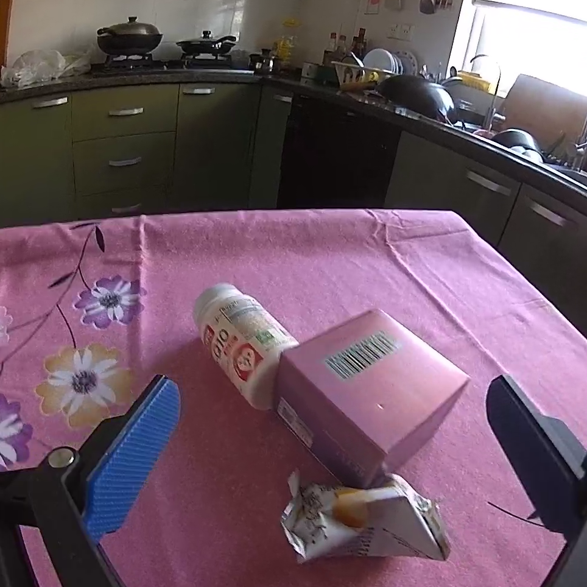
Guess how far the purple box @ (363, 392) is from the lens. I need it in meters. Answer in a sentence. Looking through the camera, the purple box @ (363, 392) is about 0.175 meters away.
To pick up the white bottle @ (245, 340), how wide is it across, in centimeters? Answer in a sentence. Measured across, the white bottle @ (245, 340) comes to 4.3 centimeters.
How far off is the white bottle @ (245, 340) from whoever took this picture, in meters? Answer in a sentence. The camera is separated from the white bottle @ (245, 340) by 0.206 meters.
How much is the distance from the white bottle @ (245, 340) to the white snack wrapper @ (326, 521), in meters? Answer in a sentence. The white bottle @ (245, 340) and the white snack wrapper @ (326, 521) are 0.110 meters apart.
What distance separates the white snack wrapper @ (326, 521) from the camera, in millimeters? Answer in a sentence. In camera coordinates, the white snack wrapper @ (326, 521) has a depth of 133 millimeters.
